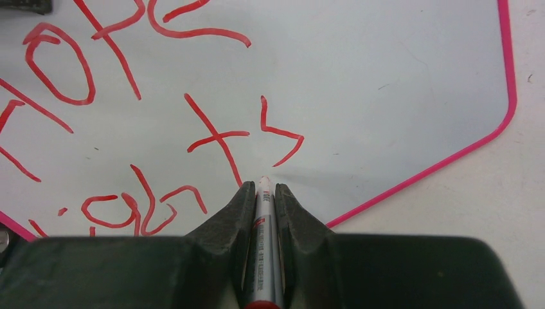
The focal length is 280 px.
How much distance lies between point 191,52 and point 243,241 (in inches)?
4.61

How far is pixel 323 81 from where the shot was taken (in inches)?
6.71

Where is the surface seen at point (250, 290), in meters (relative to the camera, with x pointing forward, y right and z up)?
(0.075, -0.005, -0.037)

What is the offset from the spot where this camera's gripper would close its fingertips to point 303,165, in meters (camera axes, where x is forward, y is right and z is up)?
(0.045, 0.026, 0.011)

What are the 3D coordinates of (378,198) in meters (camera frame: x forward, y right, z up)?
(0.217, 0.084, -0.035)

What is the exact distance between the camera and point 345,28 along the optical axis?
15.9 cm

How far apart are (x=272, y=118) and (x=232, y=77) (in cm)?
3.5

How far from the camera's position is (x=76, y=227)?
7.69 inches

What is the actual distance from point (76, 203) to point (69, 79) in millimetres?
85

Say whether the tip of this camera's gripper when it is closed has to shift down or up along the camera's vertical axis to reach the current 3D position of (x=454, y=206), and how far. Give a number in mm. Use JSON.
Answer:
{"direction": "down", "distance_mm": 23}

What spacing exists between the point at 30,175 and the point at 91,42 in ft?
0.32

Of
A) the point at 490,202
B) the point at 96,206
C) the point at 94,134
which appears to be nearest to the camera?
the point at 94,134

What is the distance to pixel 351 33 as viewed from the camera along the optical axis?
0.16 m

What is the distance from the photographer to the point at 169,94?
0.16 meters

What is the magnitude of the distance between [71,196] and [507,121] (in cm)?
31.9

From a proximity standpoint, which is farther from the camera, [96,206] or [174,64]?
[96,206]

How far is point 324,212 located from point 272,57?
12.1 cm

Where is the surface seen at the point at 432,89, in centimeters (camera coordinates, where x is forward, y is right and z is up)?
(18.1, 10.6, 4.2)

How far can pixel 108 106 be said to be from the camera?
0.16 m

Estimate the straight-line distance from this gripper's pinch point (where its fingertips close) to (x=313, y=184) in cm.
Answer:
6.3

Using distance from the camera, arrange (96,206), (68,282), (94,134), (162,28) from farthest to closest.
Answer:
1. (96,206)
2. (94,134)
3. (162,28)
4. (68,282)

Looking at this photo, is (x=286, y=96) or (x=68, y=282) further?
(x=286, y=96)

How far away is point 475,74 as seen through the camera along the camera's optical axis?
0.592ft

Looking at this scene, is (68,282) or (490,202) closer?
(68,282)

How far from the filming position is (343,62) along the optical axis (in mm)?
167

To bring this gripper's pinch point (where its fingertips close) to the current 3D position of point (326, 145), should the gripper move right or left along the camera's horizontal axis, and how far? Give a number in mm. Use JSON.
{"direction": "right", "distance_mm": 41}

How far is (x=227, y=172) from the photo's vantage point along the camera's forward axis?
0.19m
